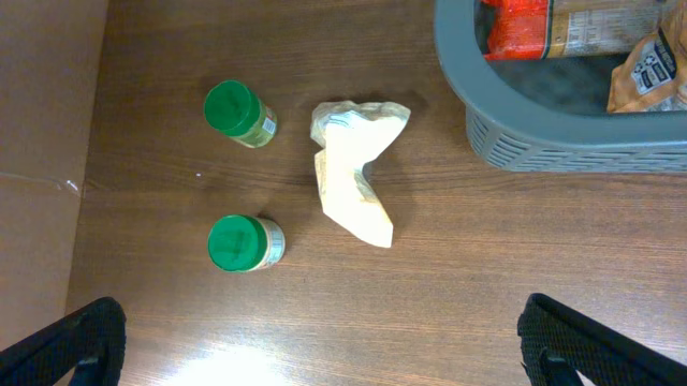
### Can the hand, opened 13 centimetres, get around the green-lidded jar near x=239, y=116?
yes

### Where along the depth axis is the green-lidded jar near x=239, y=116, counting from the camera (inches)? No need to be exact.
around 17 inches

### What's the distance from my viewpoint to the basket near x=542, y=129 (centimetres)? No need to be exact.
around 17 centimetres

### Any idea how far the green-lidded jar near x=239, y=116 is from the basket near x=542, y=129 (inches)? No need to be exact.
around 14 inches

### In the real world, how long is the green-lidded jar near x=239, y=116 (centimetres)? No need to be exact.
around 9 centimetres

